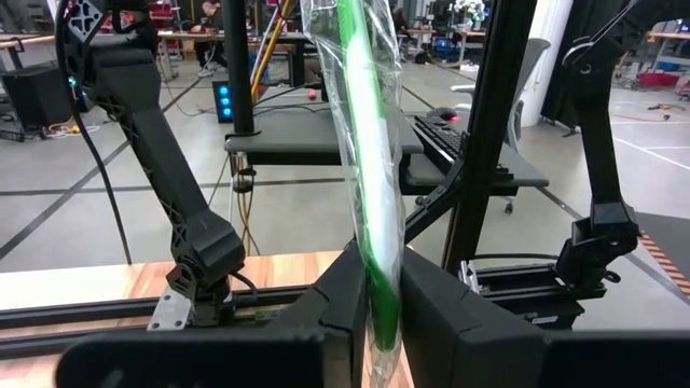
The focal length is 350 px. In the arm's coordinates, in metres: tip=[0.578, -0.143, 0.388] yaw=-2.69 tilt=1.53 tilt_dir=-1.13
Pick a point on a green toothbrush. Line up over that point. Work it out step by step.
Green toothbrush: pixel (371, 162)
Where the gripper would land: (380, 257)
Error right in the image: about -0.006 m
Error up in the image: about -0.003 m
Image right, in the arm's axes = (cos(yaw), sin(yaw)) = (cos(-2.69), sin(-2.69)) = (-0.900, -0.436)
Image up, in the arm's axes = (-sin(yaw), cos(yaw)) = (0.436, -0.900)
Move = error right * image right + error up * image up = -0.006 * (-0.900, -0.436) + (-0.003) * (0.436, -0.900) = (0.004, 0.005) m
Goal = tip + move = (0.578, -0.143) + (0.004, 0.005) = (0.582, -0.138) m
Distance to move = sqrt(0.004^2 + 0.005^2) = 0.006 m
Already lined up (within 0.02 m)? 0.006 < 0.02, so yes
